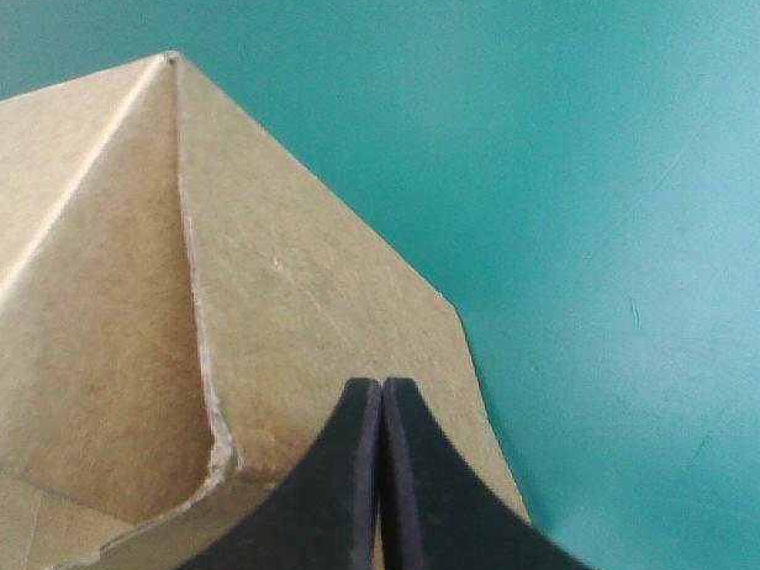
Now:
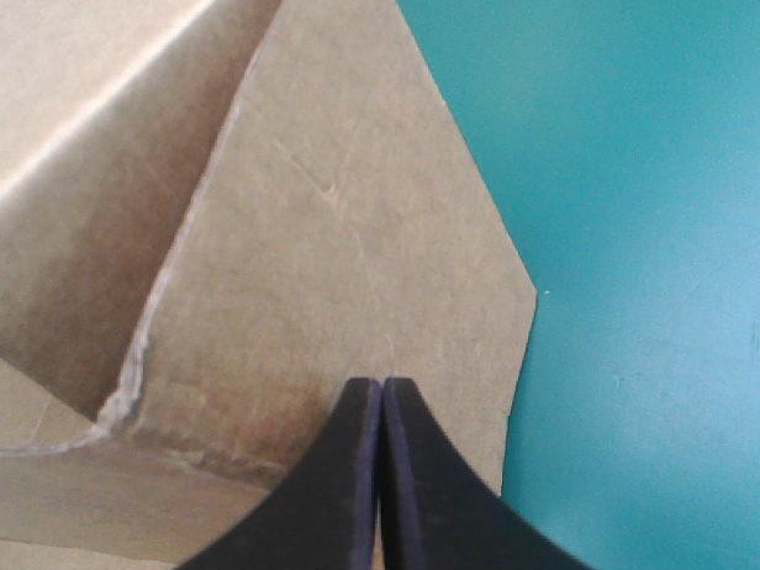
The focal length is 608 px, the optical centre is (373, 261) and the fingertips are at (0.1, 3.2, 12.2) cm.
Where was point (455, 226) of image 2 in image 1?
[371, 269]
